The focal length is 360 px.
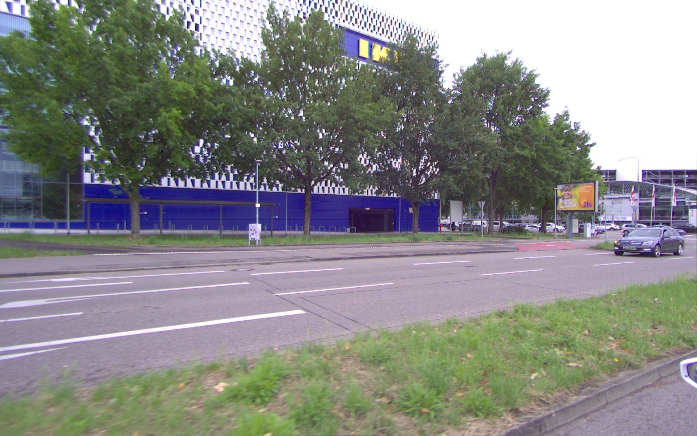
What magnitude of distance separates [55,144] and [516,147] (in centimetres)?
3664

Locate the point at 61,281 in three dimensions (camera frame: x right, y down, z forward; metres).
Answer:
(-7.07, 1.42, 8.73)

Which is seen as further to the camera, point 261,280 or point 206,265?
point 206,265

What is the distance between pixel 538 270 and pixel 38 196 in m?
35.0

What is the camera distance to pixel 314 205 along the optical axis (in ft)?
137

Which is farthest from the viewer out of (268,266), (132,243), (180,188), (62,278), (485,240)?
(180,188)

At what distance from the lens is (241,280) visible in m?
8.59

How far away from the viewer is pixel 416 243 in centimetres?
2226

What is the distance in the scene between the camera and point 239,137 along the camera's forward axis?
852 inches

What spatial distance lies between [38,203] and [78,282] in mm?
26878

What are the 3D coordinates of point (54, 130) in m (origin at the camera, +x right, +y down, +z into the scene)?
(-13.74, -4.01, 16.56)

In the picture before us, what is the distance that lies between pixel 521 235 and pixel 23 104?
1412 inches

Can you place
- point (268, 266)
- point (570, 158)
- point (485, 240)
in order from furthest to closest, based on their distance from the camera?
point (570, 158) > point (485, 240) > point (268, 266)

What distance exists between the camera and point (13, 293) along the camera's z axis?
278 inches

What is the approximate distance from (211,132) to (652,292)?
70.6ft

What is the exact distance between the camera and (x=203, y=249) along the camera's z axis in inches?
642

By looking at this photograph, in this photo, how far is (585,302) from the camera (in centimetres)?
564

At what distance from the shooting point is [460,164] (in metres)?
28.5

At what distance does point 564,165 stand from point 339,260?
35.5 m

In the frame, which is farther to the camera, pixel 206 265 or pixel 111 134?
pixel 111 134

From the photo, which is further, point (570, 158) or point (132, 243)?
point (570, 158)

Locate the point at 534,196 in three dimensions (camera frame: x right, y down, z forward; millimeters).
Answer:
(21913, -2846, 42789)

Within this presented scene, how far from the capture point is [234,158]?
24.4 metres
